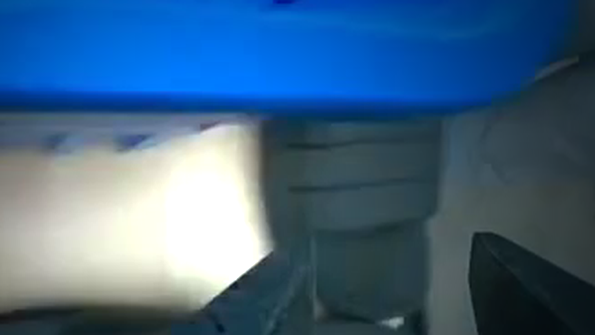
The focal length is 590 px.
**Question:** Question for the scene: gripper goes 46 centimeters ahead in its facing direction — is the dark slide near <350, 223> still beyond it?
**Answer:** No.

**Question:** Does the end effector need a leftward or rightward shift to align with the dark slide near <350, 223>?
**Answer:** left

